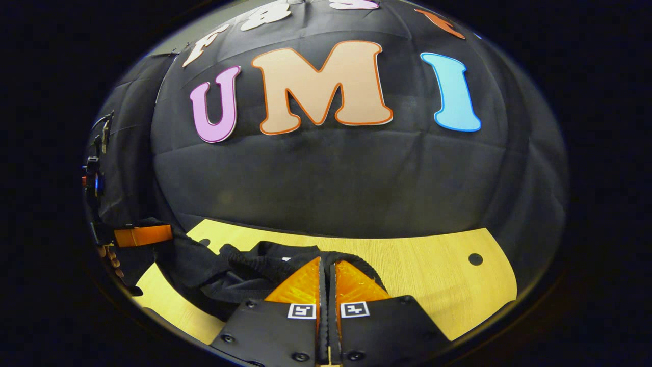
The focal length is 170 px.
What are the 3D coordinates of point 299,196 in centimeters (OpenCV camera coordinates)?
(-8.1, 4.4, 50.9)

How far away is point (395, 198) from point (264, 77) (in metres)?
0.567

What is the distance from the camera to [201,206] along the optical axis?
0.630m

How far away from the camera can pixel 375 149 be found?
0.416m

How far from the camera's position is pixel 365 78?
34.9cm

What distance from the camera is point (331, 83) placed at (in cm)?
37.2

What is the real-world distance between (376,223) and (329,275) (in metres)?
0.416

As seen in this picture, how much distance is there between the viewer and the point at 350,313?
0.179 ft

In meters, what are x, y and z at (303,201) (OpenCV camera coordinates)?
(-0.070, 0.060, 0.512)

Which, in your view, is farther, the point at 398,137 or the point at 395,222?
the point at 395,222

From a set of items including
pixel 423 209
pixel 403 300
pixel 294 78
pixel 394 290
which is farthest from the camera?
pixel 423 209

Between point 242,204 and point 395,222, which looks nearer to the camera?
point 395,222

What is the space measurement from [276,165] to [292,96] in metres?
0.238

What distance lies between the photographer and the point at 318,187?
0.486 m

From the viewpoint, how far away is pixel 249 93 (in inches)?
16.46

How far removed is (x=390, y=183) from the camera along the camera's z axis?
438 mm

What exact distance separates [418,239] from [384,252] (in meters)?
0.127
